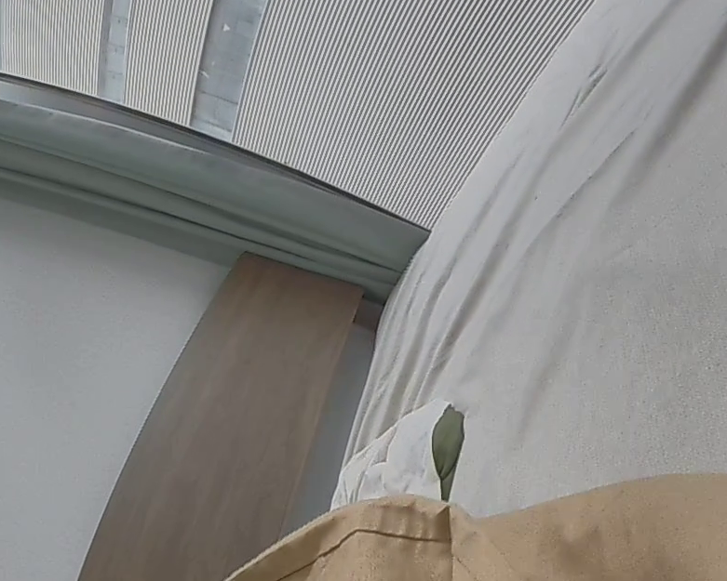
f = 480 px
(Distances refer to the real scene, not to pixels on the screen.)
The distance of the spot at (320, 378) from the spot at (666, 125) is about 42.3 inches.
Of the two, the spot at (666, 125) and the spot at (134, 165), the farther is the spot at (134, 165).
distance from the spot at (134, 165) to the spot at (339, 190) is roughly 22.5 inches
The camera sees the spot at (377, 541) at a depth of 6.9 inches.
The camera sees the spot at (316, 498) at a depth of 43.9 inches.
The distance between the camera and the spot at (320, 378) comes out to 50.8 inches.
